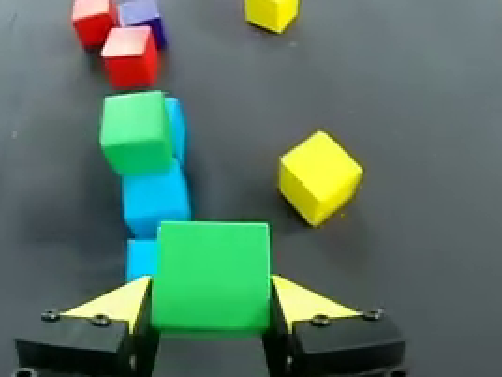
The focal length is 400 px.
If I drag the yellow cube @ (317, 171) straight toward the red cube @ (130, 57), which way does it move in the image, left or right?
Left

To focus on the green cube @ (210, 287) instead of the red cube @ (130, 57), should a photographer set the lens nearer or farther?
Nearer

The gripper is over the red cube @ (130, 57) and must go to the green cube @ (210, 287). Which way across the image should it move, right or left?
Right

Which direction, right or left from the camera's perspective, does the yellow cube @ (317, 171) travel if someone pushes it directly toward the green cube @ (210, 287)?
Left

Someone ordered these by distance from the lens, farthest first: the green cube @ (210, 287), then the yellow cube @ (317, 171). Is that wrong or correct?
Wrong

